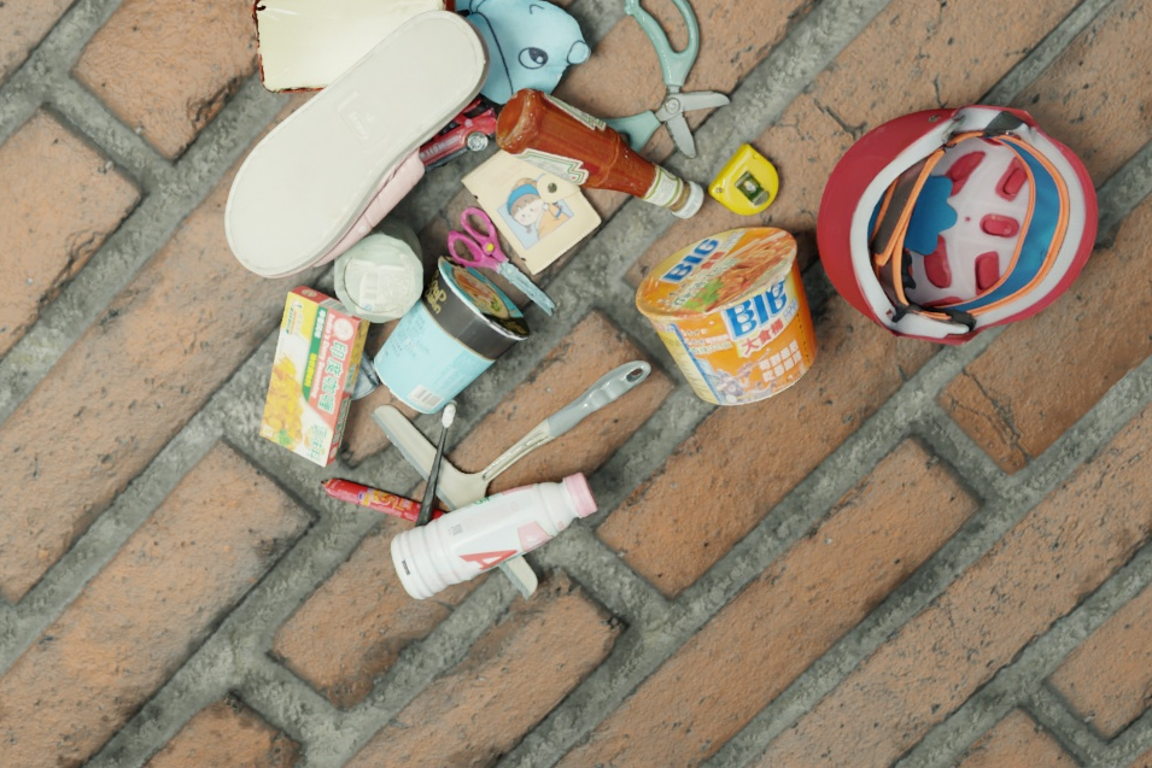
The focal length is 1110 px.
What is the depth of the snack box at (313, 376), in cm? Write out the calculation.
Edge pixels: (331, 297), (294, 452)
Physical size: about 14.9 cm
Size in the image = sqrt((331 - 294)^2 + (452 - 297)^2) = 159 px
Distance = focal length * physical size / size in the image = 1110 * 14.9 / 159 = 104.0 cm
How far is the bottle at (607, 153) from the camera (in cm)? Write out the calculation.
Edge pixels: (500, 110), (701, 207)
Physical size: about 20.0 cm
Size in the image = sqrt((701 - 500)^2 + (207 - 110)^2) = 223 px
Distance = focal length * physical size / size in the image = 1110 * 20.0 / 223 = 99.6 cm
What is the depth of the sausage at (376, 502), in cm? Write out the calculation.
Edge pixels: (321, 483), (418, 512)
Physical size: about 10.1 cm
Size in the image = sqrt((418 - 321)^2 + (512 - 483)^2) = 101 px
Distance = focal length * physical size / size in the image = 1110 * 10.1 / 101 = 111.0 cm
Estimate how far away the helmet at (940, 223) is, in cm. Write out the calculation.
Edge pixels: (818, 223), (1097, 223)
Physical size: about 25.2 cm
Size in the image = 1097 - 818 = 279 px
Distance = focal length * physical size / size in the image = 1110 * 25.2 / 279 = 100.3 cm
